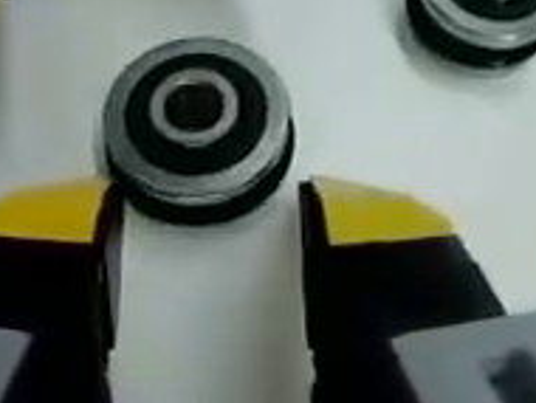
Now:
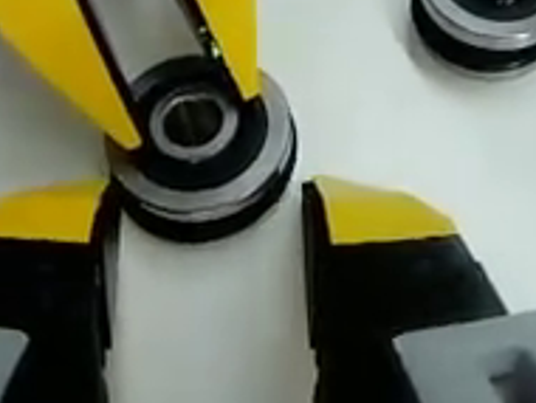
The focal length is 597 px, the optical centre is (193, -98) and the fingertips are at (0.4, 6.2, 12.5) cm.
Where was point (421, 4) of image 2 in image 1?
out of view
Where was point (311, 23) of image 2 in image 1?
[310, 7]
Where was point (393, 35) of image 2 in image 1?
[387, 25]
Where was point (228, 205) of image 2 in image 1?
[224, 192]
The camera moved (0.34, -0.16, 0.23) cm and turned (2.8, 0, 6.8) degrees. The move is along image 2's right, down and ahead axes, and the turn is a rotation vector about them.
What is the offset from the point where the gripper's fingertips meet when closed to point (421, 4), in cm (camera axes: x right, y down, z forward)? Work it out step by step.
Match in image 1: out of view, so can't triangulate
Depth by eye: about 14.4 cm
Right of the camera: about 5.9 cm
Down from the camera: about 2.6 cm
Offset = (right, down, depth) - fingertips = (5.9, 2.6, 14.4) - (0.4, 6.2, 12.5) = (5.5, -3.6, 1.9) cm
Would the fingertips close on that exact spot? no
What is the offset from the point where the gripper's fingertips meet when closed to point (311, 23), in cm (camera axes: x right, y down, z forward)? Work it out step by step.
Match in image 1: (310, 7)
Lens distortion: too large to triangulate
Depth by eye: about 16.1 cm
Right of the camera: about 3.3 cm
Down from the camera: about 3.4 cm
Offset = (right, down, depth) - fingertips = (3.3, 3.4, 16.1) - (0.4, 6.2, 12.5) = (2.9, -2.8, 3.6) cm
Would the fingertips close on that exact spot? no
